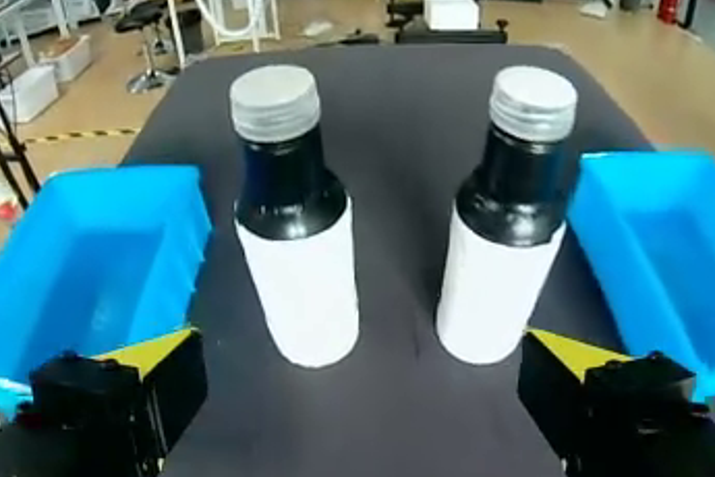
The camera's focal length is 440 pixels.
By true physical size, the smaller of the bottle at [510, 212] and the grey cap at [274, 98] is the grey cap.
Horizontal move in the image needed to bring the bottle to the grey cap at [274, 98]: left.
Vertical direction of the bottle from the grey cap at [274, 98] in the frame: down
